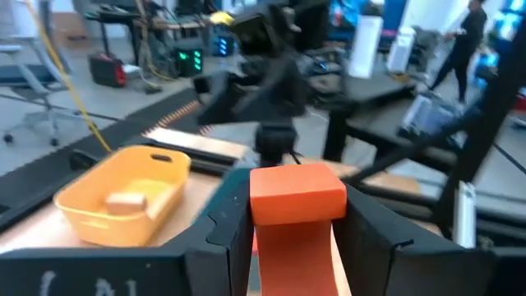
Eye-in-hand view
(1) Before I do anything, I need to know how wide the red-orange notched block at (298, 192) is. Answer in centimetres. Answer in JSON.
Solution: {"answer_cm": 3.0}
